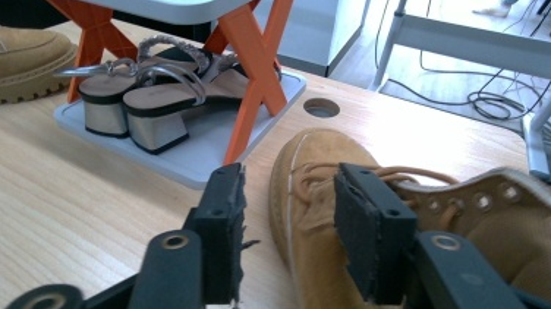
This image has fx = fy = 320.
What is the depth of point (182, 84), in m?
0.35
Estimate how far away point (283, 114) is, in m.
0.42
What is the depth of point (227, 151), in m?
0.32
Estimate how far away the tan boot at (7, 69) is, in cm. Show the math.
True size ≈ 9.6 cm
Edge pixels: (1, 101), (15, 28)
Size in pixels = √((15 - 1)² + (101 - 28)²) = 74 px
Depth = focal length × true size / size in pixels = 320 × 9.6 / 74 = 41.5 cm
